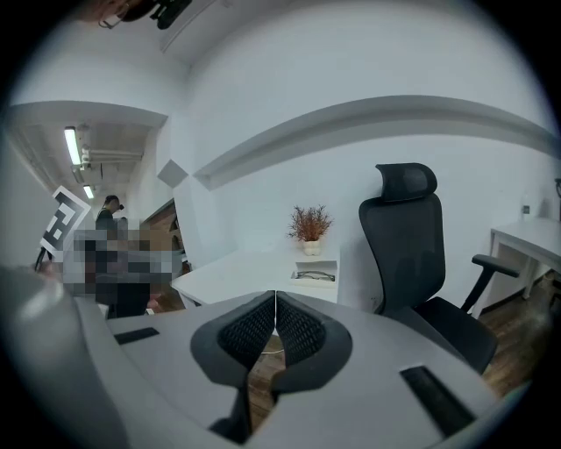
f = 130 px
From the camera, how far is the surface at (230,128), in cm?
71.6 centimetres
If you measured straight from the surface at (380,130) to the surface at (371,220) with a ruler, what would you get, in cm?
51.8 centimetres
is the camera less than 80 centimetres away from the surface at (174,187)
no
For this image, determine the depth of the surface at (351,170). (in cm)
61.8 centimetres
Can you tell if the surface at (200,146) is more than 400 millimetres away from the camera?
yes
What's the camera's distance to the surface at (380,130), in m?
0.503 metres
